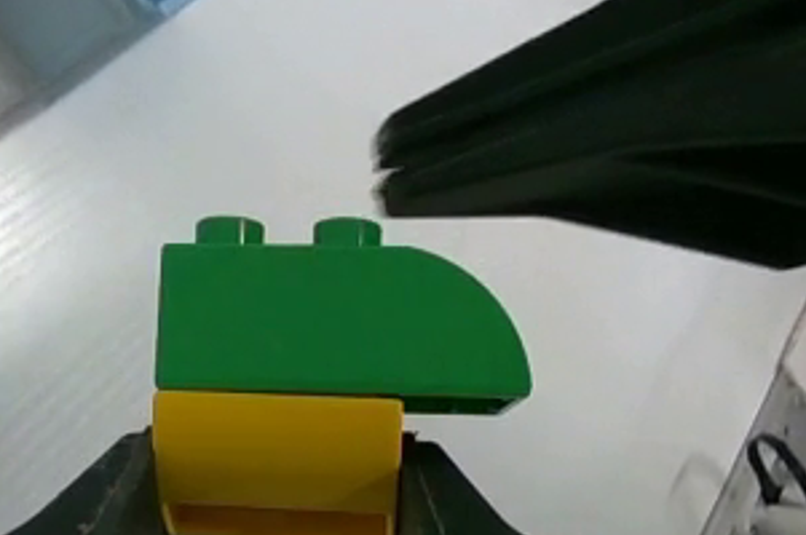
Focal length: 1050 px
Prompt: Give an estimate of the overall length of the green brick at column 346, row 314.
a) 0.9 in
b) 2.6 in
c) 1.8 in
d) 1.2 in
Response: c

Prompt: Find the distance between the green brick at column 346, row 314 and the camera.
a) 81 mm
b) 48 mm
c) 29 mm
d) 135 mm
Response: d

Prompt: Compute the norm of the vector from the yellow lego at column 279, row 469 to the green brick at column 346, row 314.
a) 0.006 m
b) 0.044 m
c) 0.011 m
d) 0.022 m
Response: d

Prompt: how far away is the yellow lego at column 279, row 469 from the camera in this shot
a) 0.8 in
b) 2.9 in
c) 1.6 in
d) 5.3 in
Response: d

